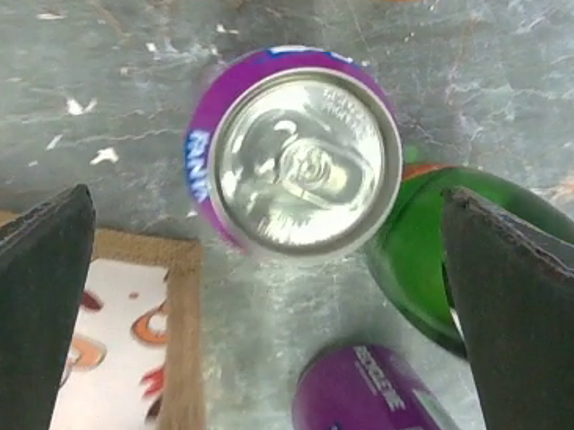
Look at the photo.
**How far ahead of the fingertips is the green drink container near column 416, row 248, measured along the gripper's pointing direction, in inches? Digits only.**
1.0

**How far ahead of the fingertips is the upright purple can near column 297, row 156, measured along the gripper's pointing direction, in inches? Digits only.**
0.8

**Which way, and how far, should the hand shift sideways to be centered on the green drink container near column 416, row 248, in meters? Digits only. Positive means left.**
-0.053

